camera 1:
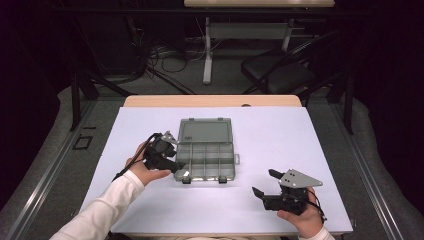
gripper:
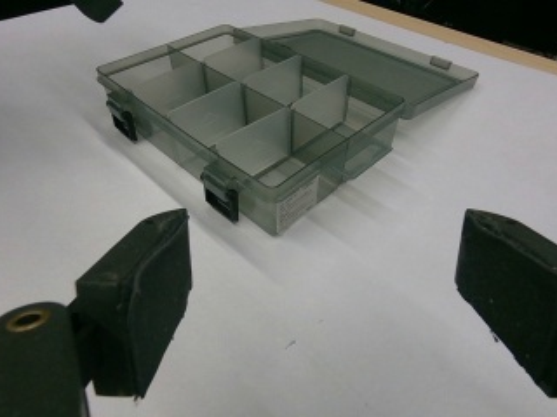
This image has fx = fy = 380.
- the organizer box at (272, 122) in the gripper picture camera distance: 242 millimetres.
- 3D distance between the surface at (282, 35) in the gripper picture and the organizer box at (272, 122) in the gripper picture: 212 millimetres.
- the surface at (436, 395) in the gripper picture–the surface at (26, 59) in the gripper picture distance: 452 millimetres.
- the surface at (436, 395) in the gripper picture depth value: 160 millimetres.
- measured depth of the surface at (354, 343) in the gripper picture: 177 millimetres.
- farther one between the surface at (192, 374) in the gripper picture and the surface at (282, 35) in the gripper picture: The surface at (282, 35) in the gripper picture.
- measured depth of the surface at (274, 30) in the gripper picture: 415 millimetres.
